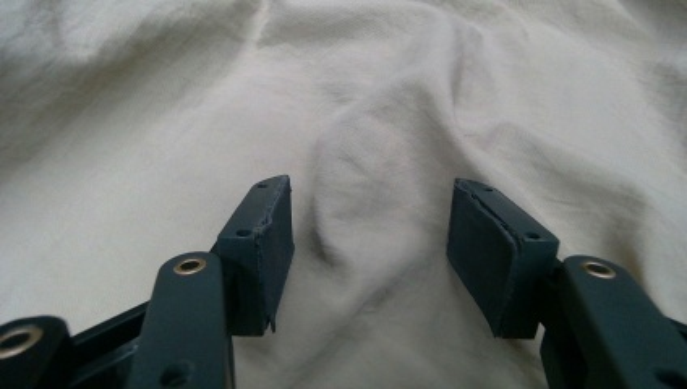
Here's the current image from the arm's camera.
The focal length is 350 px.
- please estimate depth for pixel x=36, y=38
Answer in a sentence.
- Looking through the camera, pixel x=36, y=38 is about 18.0 cm away.
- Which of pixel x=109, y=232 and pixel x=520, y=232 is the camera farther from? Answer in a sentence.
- Between pixel x=520, y=232 and pixel x=109, y=232, the one that lies farther from the camera is pixel x=109, y=232.
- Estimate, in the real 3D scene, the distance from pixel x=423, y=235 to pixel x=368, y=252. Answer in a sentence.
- In the real scene, pixel x=423, y=235 and pixel x=368, y=252 are separated by 2.4 cm, point to point.
